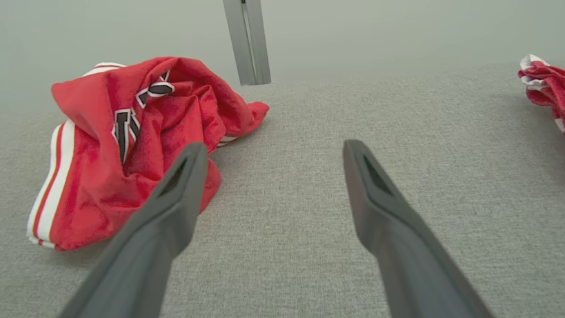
Checking: how far is point (552, 78) from point (500, 17)? In centimeters, please. Leave out the unit.
47.9
Which has the larger distance to the camera, point (552, 78) or point (129, 152)?
point (552, 78)
Please tell me the depth of point (250, 118) as seen from the camera. In centimeters, please. Leave out the unit.
32.7
How far into the scene is point (254, 199), counting from the camera? In centimeters, please. Leave out the unit.
27.4
Find the depth of point (21, 81). In centimeters, please. Leave out the unit.
81.7
Is point (500, 17) nearer to the camera than point (518, 178), or the other way round?
point (518, 178)
